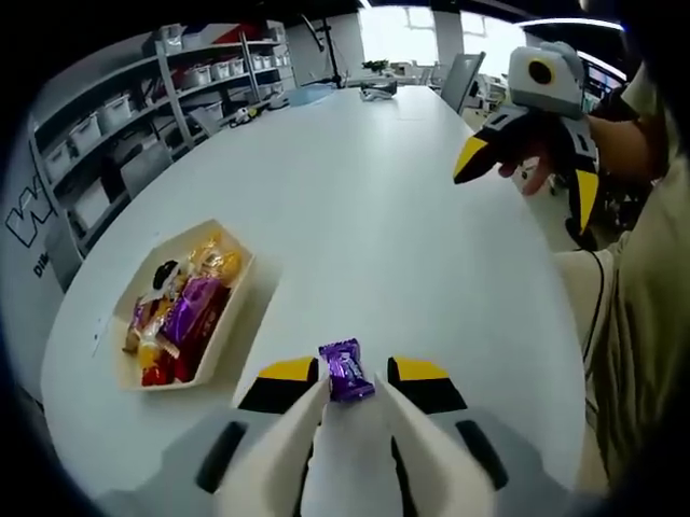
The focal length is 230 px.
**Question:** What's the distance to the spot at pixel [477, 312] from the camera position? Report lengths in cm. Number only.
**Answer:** 14.9

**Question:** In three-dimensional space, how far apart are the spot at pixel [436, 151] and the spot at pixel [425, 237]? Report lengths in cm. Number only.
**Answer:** 22.9

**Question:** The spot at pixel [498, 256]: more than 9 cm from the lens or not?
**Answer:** Yep

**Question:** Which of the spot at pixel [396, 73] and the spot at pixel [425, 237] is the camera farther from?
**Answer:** spot at pixel [396, 73]

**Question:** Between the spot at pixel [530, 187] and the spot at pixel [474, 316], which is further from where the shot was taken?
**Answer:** spot at pixel [530, 187]

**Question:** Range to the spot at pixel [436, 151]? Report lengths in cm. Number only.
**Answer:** 34.4

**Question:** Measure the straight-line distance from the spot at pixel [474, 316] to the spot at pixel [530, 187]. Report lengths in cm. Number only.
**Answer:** 16.0

